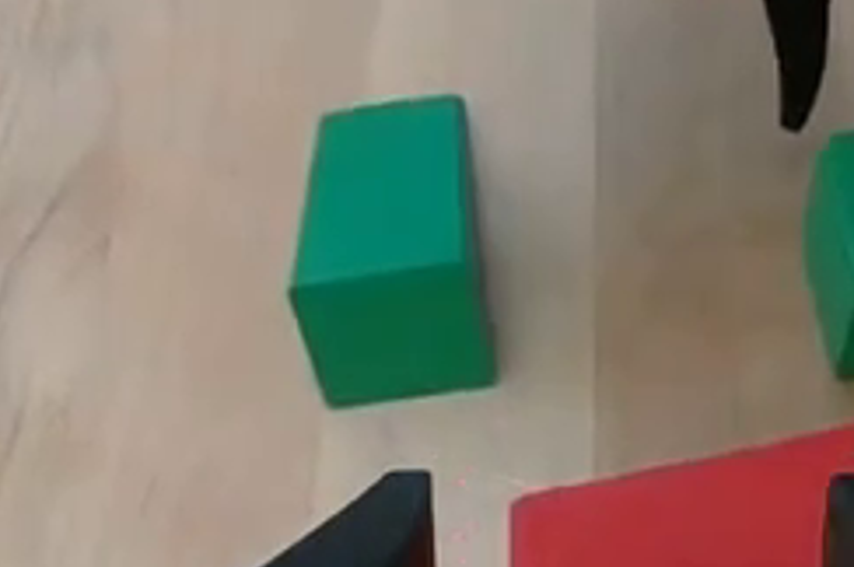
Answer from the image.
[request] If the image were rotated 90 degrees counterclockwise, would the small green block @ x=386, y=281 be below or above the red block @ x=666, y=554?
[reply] Below.
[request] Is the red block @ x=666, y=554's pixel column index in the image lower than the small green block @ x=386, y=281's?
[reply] No.
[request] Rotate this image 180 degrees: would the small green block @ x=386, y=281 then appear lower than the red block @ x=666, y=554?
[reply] Yes.
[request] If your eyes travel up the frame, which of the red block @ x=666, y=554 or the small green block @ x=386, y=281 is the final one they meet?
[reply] The small green block.
